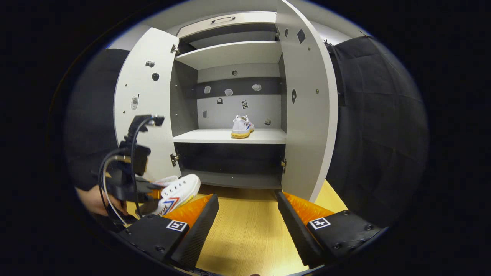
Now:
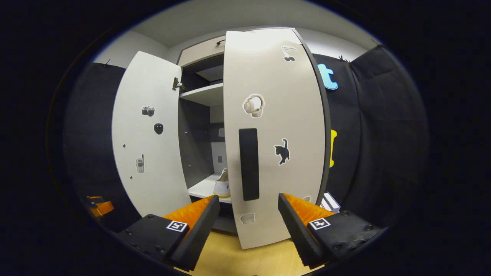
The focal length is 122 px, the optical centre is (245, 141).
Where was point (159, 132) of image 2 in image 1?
[155, 79]
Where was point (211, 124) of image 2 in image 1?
[198, 84]
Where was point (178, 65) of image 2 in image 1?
[177, 36]
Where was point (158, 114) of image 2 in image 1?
[156, 67]
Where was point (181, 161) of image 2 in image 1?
[169, 109]
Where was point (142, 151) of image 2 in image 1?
[139, 91]
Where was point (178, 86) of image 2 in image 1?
[175, 51]
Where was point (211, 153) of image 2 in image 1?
[196, 108]
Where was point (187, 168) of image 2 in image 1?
[174, 117]
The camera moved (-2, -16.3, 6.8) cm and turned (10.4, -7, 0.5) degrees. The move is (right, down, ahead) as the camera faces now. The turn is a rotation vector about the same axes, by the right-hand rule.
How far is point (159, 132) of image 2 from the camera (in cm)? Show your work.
In image 1: (155, 79)
Lens distortion: too large to triangulate
Estimated depth ≈ 32.3 cm
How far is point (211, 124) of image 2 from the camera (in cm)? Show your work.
In image 1: (198, 84)
Lens distortion: too large to triangulate
Estimated depth ≈ 66.9 cm
